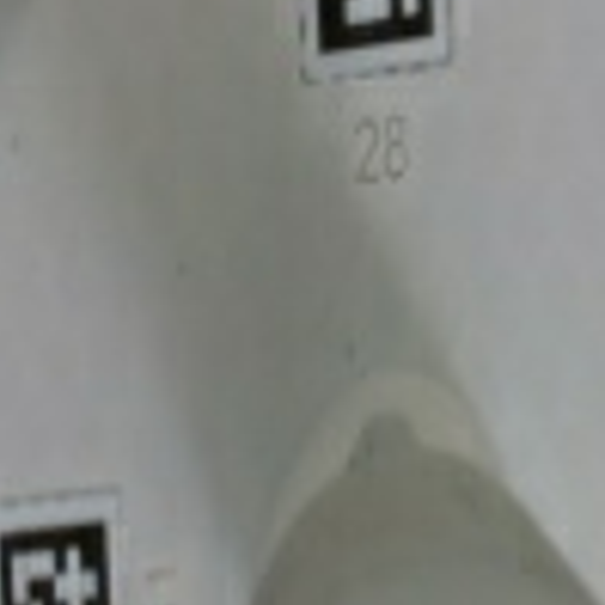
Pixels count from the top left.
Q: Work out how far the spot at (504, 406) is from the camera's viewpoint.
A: About 0.165 meters.
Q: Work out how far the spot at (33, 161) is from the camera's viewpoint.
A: About 0.175 meters.
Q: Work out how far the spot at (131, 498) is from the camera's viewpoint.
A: About 0.174 meters.
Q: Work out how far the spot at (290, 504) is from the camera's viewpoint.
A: About 0.167 meters.
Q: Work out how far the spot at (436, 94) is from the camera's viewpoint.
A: About 0.165 meters.
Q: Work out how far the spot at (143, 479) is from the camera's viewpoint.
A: About 0.174 meters.
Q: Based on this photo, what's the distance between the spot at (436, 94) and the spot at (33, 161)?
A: About 0.071 meters.
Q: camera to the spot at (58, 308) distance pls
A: About 0.175 meters.
